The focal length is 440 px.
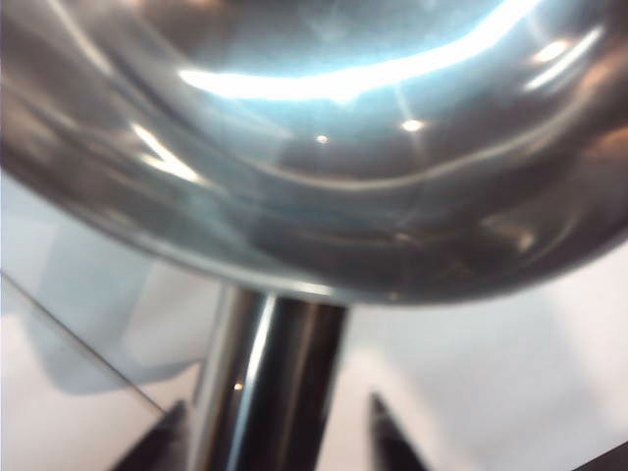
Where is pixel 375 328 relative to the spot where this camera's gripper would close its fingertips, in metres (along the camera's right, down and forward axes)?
(0.035, -0.058, -0.085)

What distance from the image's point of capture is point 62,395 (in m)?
0.123

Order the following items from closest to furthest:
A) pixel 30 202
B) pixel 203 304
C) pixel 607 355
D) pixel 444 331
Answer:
pixel 30 202 < pixel 203 304 < pixel 444 331 < pixel 607 355

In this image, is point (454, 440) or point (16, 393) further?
point (454, 440)

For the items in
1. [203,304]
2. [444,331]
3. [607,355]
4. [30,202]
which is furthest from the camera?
[607,355]

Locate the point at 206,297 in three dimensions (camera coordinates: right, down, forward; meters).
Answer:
(-0.030, 0.016, 0.117)

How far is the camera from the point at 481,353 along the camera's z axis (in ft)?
0.484

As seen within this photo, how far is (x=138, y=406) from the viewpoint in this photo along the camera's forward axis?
12.9 centimetres

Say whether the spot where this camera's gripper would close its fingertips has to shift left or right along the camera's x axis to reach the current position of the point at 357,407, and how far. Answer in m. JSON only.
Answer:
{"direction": "right", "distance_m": 0.031}

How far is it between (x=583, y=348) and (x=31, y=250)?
171mm

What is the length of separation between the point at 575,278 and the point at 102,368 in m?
0.142

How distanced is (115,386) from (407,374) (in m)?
0.088

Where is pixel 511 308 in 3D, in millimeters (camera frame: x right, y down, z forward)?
(60, 23, 141)

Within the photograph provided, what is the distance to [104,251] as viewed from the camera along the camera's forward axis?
106 mm

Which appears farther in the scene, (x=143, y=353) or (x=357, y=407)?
(x=357, y=407)

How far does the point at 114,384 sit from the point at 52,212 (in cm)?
5.3

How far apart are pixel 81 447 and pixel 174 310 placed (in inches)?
2.21

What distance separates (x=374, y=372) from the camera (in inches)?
5.57

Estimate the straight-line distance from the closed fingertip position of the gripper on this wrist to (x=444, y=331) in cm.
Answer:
11.2

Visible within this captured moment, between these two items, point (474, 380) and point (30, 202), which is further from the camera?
point (474, 380)

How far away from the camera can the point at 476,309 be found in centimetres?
13.8

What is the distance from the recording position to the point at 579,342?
155 mm

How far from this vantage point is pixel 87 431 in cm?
13.0

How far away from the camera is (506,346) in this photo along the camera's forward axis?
0.487 feet

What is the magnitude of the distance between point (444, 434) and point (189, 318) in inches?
4.07

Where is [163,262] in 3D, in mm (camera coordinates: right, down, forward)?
(-39, 6, 110)
